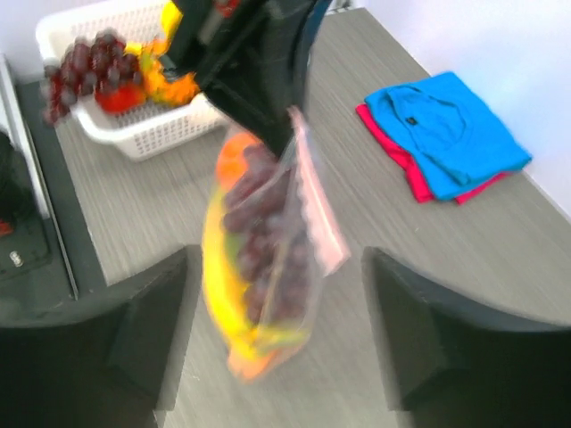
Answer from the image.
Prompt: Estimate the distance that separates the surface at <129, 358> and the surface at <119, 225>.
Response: 45.2 centimeters.

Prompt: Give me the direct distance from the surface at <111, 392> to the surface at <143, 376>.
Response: 1.6 centimeters.

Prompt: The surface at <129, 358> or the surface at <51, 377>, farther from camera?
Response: The surface at <129, 358>.

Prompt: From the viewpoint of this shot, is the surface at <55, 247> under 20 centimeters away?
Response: No.

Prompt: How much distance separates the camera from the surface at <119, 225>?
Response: 49.0 centimeters.

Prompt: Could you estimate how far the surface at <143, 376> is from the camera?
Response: 9.2 centimeters.

